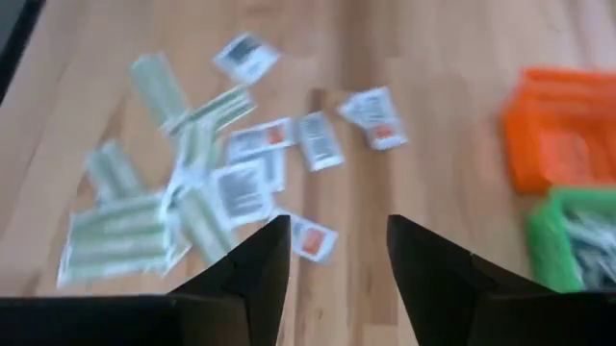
Question: What is the true 3D distance from the spot at [478, 231] to the spot at [392, 190]? No need to be exact.
Answer: ~88 mm

Question: Report the depth value at the spot at [243, 166]. No need to be exact.
Answer: ~298 mm

Question: How far do you reckon the spot at [243, 166] is from the spot at [61, 242]? No need to be exact.
Answer: ~173 mm

Question: Along the viewing direction, how far away is the spot at [392, 190]? No need to be exact.
Answer: ~301 mm

Question: What's the distance to the spot at [61, 242] from the camera position? No need to be exact.
Answer: ~273 mm

Question: Quick check: how far is the spot at [583, 25] from the spot at [223, 164]? No need to be exact.
Answer: ~457 mm

Question: Would you say the spot at [478, 231] or the spot at [583, 25] is farther from the camera?
Answer: The spot at [583, 25]

Question: How far does the spot at [528, 172] lie from the point of view of this shot? No need to be exact.
Answer: ~280 mm

